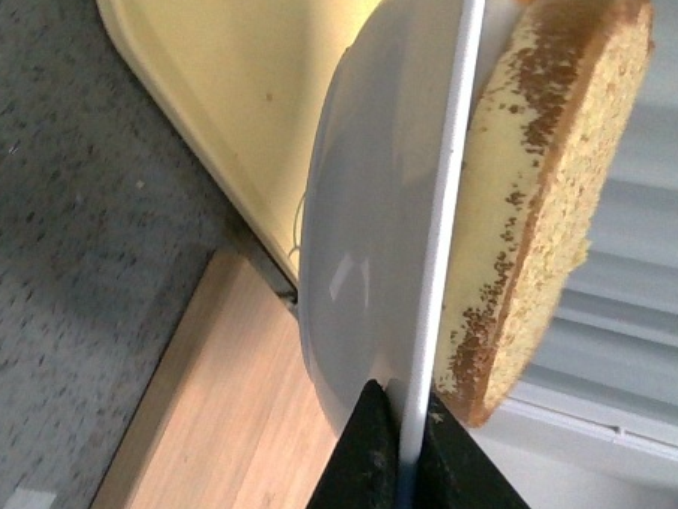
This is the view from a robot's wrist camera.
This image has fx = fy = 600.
Could you check which is nearer to the camera, point [461, 394] or point [370, 413]? Answer in a sentence. Answer: Point [370, 413] is the nearer one.
Point [235, 419] — depth? Answer in a sentence. Answer: It's about 25.6 centimeters away.
Could you check which is nearer to the camera, point [68, 207] or point [250, 445]? Answer in a sentence. Answer: It looks like point [68, 207] is nearer.
what depth is point [157, 454] at
Answer in a sentence. Answer: I'd estimate 21.0 centimeters.
Determine whether point [195, 312] is positioned at a distance of less than 40 centimeters from the camera. Return a boolean. Answer: True
